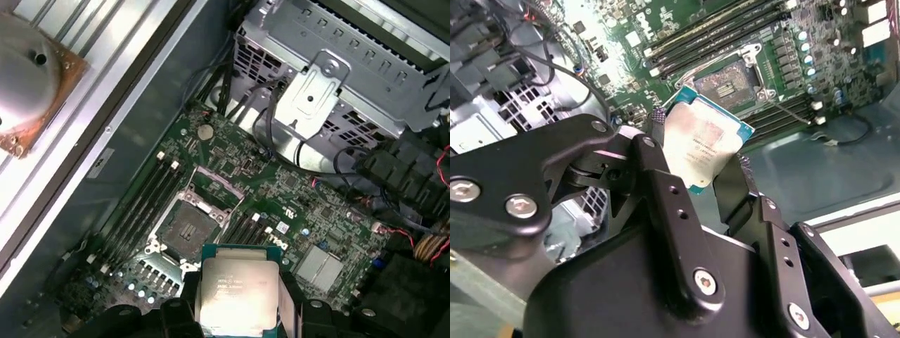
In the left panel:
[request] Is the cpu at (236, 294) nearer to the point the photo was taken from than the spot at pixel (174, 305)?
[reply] no
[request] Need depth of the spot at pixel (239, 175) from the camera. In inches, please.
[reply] Roughly 13.8 in from the viewpoint.
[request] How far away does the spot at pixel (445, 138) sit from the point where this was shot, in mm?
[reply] Looks like 257 mm.
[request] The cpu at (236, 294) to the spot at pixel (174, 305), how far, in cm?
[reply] approx 5.6 cm
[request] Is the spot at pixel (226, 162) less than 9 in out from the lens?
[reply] no
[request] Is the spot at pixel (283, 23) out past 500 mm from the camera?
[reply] no
